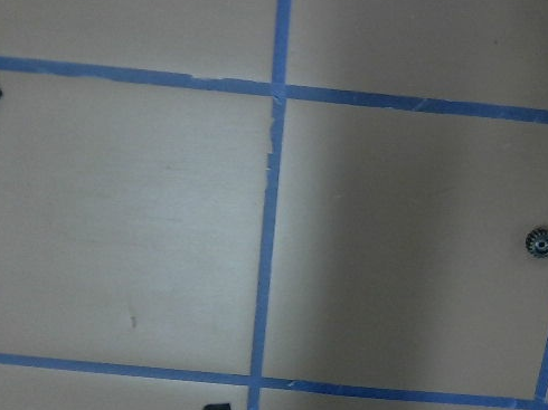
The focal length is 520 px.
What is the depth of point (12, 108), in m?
0.378
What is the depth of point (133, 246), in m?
0.406
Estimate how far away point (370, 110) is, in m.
0.381
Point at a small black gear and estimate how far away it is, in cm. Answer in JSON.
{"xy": [541, 240], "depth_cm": 39.9}
